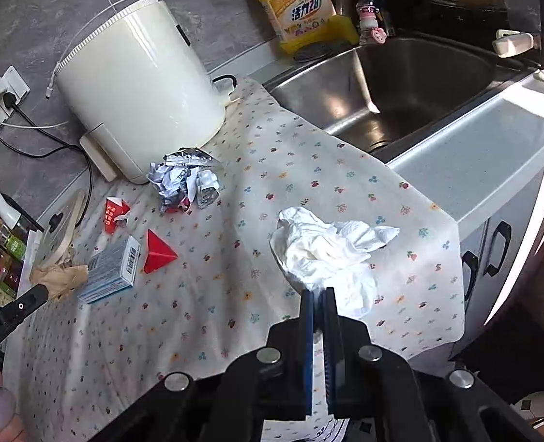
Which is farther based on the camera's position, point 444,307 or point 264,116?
point 264,116

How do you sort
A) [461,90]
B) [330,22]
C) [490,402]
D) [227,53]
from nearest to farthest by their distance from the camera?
1. [490,402]
2. [461,90]
3. [330,22]
4. [227,53]

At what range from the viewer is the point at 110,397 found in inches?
9.12

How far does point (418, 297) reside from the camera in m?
0.22

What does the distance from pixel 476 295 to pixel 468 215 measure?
300 millimetres

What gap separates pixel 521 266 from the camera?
44.5 centimetres

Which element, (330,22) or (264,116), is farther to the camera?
(330,22)

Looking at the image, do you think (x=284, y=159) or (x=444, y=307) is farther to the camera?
(x=284, y=159)

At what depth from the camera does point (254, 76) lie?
1.931 feet

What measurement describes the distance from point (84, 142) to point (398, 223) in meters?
0.53

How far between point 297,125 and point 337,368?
33.3 cm

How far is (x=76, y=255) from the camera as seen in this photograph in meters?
0.45

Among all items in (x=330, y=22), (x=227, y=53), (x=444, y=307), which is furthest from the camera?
(x=227, y=53)

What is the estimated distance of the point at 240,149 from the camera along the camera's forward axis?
357 millimetres

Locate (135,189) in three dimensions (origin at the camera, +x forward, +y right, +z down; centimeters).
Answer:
(47.7, -23.9, -5.3)

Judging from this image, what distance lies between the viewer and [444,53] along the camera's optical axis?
376mm

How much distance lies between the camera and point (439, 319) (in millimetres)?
244

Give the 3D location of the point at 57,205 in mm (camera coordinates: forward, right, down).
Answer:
(634, -570, -39)

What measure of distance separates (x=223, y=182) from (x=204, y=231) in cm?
6.9

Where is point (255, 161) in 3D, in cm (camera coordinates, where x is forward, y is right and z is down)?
(32.4, -1.9, -6.5)

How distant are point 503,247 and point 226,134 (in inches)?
16.39

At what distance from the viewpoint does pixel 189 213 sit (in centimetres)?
35.4

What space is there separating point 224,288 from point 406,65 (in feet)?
1.64
